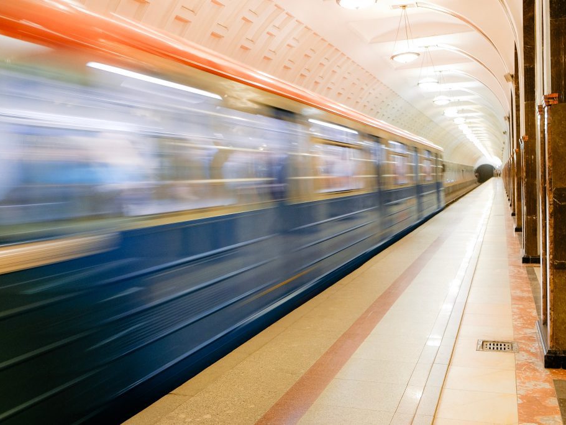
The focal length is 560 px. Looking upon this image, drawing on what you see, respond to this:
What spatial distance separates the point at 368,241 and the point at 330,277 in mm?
2187

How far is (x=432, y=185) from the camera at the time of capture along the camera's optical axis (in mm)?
17430

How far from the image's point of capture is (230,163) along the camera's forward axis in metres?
4.49

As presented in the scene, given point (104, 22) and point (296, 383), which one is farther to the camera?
point (296, 383)

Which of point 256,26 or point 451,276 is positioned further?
point 256,26

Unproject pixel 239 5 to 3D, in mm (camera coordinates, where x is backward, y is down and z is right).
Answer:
(-10877, -4008, -843)

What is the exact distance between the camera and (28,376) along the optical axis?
262 cm

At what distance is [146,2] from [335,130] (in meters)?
4.15

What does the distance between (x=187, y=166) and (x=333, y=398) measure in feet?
6.11

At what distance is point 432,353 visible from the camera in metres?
4.58

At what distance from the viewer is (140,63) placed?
3564 millimetres

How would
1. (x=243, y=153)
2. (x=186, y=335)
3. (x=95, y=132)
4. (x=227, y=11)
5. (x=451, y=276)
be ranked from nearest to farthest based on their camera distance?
(x=95, y=132) → (x=186, y=335) → (x=243, y=153) → (x=451, y=276) → (x=227, y=11)

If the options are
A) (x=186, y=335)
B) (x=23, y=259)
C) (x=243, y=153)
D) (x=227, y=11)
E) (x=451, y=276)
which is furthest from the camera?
(x=227, y=11)

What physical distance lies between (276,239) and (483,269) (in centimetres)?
424

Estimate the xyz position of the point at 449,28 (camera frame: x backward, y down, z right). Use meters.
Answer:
(-17.13, -5.60, 5.08)

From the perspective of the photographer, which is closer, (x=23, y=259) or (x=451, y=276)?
(x=23, y=259)

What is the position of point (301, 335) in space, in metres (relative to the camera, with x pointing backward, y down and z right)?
(-5.17, 1.13, 0.17)

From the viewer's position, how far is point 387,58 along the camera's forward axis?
19776 millimetres

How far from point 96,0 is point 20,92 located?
6.37 metres

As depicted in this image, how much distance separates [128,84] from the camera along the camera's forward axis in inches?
135

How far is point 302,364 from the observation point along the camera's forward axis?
4.42m

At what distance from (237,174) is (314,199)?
1.94m

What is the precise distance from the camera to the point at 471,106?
1344 inches
